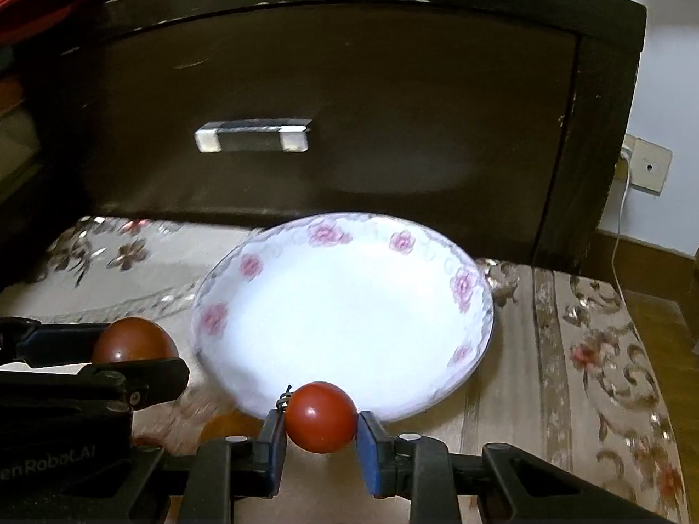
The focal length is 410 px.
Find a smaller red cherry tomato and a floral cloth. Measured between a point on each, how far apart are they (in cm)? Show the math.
Smaller red cherry tomato: at (322, 417), depth ≈ 13.1 cm
Floral cloth: at (593, 353), depth ≈ 22.5 cm
Gap across the image ≈ 18.0 cm
Depth gap = 22.5 - 13.1 = 9.4 cm
Distance = √(gap across the image² + depth gap²) = √(18.0² + 9.4²) = 20.3 cm
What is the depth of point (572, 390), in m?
0.208
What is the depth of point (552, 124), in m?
0.216
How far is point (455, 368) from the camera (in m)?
0.199
